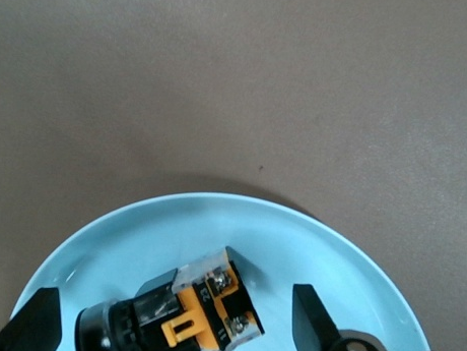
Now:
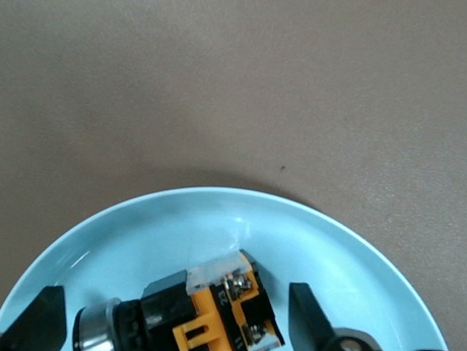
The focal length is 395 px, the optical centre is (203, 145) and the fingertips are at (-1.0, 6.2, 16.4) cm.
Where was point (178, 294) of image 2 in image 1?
[165, 293]
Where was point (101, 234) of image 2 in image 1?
[100, 239]
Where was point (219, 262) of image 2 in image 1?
[206, 260]
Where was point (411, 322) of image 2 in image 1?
[390, 308]
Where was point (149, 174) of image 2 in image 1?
[145, 180]
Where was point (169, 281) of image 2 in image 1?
[160, 280]
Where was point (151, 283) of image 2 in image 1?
[146, 282]
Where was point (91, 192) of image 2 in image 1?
[92, 198]
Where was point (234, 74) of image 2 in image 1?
[226, 73]
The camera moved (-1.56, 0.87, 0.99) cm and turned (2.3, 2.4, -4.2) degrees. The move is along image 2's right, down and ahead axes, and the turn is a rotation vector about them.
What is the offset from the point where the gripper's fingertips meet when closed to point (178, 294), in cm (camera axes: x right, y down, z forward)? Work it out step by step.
In image 1: (165, 293)
Lens distortion: small
With the camera's turn undone = (165, 293) rotated by (-2.3, -2.4, 4.2) degrees = (136, 308)
Disparity in x = 136 - 178 = -42 px
Pixels from centre = 136 - 203 = -67 px
Depth = (focal length * move right - pixels from centre * move ahead) / disparity = (395 * (-1.56) - (-67) * 0.99) / (-42) = (-616.2 - (-66.33)) / (-42) = -549.87 / (-42) = 13.1 cm
Right of the camera = (x - centre x) * depth / focal length = (178 - 203) * 13.1 / 395 = -0.8 cm
Down from the camera = (y - centre y) * depth / focal length = (294 - 145) * 13.1 / 395 = 4.9 cm
Offset = (right, down, depth) - fingertips = (-0.8, 4.9, 13.1) - (-1.0, 6.2, 16.4) = (0.2, -1.3, -3.3) cm
Would the fingertips close on that exact spot? maybe
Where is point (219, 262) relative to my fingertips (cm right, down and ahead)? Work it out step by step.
In image 1: (206, 260)
Lens distortion: small
With the camera's turn undone = (206, 260) rotated by (-2.3, -2.4, 4.2) degrees = (180, 277)
Disparity in x = 180 - 219 = -39 px
Pixels from centre = 180 - 203 = -23 px
Depth = (focal length * move right - pixels from centre * move ahead) / disparity = (395 * (-1.56) - (-23) * 0.99) / (-39) = (-616.2 - (-22.77)) / (-39) = -593.43 / (-39) = 15.2 cm
Right of the camera = (x - centre x) * depth / focal length = (219 - 203) * 15.2 / 395 = 0.6 cm
Down from the camera = (y - centre y) * depth / focal length = (262 - 145) * 15.2 / 395 = 4.5 cm
Offset = (right, down, depth) - fingertips = (0.6, 4.5, 15.2) - (-1.0, 6.2, 16.4) = (1.6, -1.7, -1.2) cm
Would the fingertips close on that exact spot? maybe
